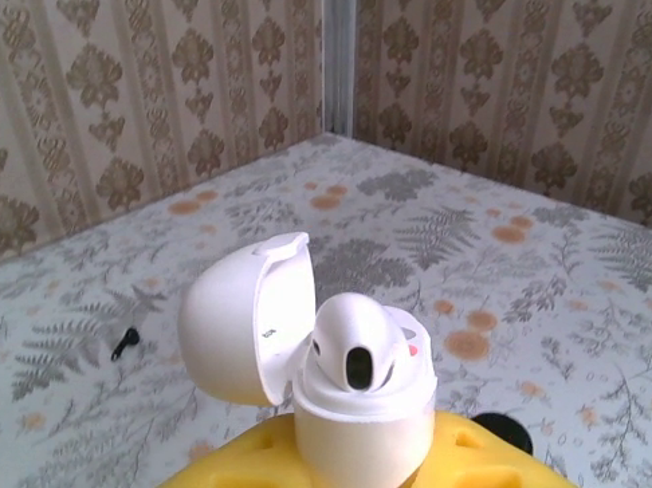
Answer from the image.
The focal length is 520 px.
Operator: What's the camera depth reading for the point at (417, 164) (centimeters)?
Robot: 81.6 centimeters
Operator: What's the camera depth reading for the point at (573, 306) (centimeters)?
Robot: 50.9 centimeters
Operator: What's the camera depth reading for the point at (463, 322) (centimeters)?
Robot: 49.0 centimeters
Operator: What's the camera depth reading for the point at (197, 372) (centimeters)?
Robot: 7.2 centimeters
Operator: What's the camera depth reading for the point at (42, 362) (centimeters)?
Robot: 44.6 centimeters
Operator: What's the camera depth reading for the point at (301, 455) (centimeters)?
Robot: 7.2 centimeters
